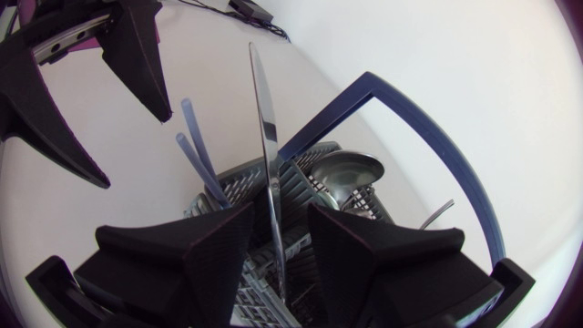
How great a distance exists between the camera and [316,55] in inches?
28.83

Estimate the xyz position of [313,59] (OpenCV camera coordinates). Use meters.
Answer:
(0.120, -0.367, 0.746)

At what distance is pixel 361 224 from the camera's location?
68mm

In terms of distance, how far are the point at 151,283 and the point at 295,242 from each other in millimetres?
114

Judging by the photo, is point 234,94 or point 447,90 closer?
point 234,94

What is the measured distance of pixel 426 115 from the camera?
88mm

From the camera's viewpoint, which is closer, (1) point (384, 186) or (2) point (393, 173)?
(1) point (384, 186)

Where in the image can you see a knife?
(265, 118)

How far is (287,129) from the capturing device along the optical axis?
1.282 ft

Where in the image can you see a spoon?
(351, 173)

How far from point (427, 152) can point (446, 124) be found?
0.361 feet

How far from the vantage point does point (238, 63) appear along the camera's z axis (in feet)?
1.504

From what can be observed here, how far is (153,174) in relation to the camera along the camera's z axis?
206 millimetres

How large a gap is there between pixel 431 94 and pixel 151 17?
2.194 ft

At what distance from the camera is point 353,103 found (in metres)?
0.110

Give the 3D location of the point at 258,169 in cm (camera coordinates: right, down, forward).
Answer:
(-1.9, 1.3, 15.7)

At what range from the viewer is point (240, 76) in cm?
42.6

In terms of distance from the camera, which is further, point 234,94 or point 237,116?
point 234,94

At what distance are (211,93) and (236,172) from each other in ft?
0.833
